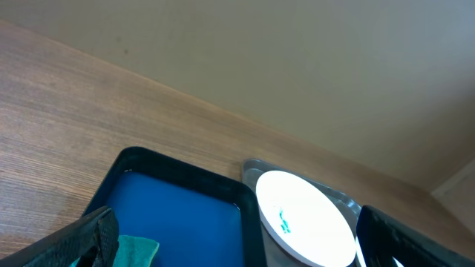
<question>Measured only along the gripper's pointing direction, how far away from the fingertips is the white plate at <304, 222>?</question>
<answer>0.225 m</answer>
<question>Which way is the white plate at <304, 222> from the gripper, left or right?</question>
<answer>right</answer>
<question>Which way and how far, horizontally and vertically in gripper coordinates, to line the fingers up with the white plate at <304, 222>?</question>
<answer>0.112 m to the right, 0.237 m down</answer>
